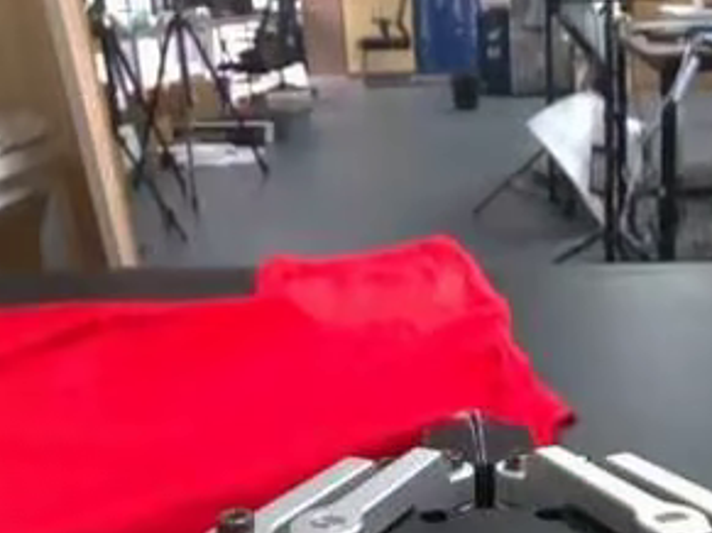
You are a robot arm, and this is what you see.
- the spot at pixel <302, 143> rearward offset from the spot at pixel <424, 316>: 473.8 cm
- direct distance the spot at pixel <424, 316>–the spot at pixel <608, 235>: 190.3 cm
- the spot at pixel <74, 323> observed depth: 48.5 cm
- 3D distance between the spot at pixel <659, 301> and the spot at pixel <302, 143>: 483.0 cm
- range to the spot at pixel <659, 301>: 45.7 cm
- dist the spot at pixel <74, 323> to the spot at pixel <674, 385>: 33.4 cm
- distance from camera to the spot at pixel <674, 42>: 210.0 cm
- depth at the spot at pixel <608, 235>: 222.7 cm
